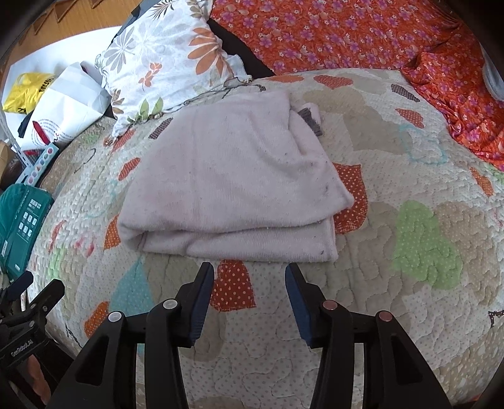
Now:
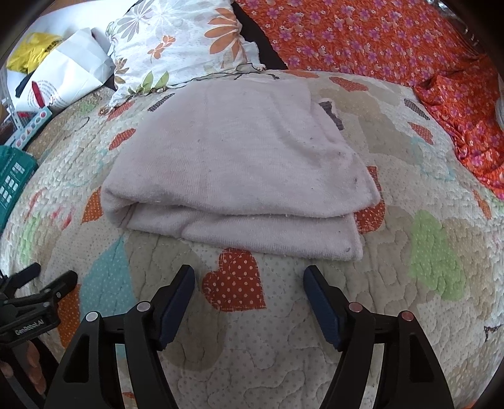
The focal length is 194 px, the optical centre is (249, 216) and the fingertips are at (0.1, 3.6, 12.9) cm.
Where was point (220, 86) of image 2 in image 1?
[204, 115]
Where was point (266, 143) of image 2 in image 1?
[246, 165]
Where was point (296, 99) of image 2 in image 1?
[273, 116]
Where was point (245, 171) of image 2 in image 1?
[230, 194]
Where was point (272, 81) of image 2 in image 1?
[255, 97]
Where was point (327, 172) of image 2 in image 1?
[302, 183]
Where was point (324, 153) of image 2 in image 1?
[297, 166]
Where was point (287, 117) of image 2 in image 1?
[263, 136]
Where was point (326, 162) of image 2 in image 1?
[301, 173]
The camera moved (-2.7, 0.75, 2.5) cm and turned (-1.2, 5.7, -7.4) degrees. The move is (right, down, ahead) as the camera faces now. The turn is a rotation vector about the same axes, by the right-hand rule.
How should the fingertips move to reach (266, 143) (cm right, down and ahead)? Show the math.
Same point in image 1: (246, 165)
Lens distortion: small
Corrected for the turn = (246, 165) rotated by (1.2, -5.7, 7.4) degrees = (234, 159)
Parallax in x = 234 - 266 = -32 px
Pixels from centre = 234 - 249 = -15 px
Depth = (focal length * move right - pixels from centre * move ahead) / parallax = (194 * (-2.7) - (-15) * 2.5) / (-32) = (-523.8 - (-37.5)) / (-32) = -486.3 / (-32) = 15.2 cm
Right of the camera: about 1.4 cm
Down from the camera: about -6.1 cm
From the fingertips = (right, down, depth) - fingertips = (1.4, -6.1, 15.2) - (0.1, 3.6, 12.9) = (1.3, -9.7, 2.3) cm
If I closed now, would that point be between the fingertips? no
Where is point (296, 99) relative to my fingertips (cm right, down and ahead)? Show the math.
Same point in image 1: (273, 116)
Lens distortion: too large to triangulate
Depth by eye: about 17.5 cm
Right of the camera: about 5.1 cm
Down from the camera: about -12.4 cm
From the fingertips = (right, down, depth) - fingertips = (5.1, -12.4, 17.5) - (0.1, 3.6, 12.9) = (5.0, -16.0, 4.6) cm
If I closed now, would that point be between the fingertips? no
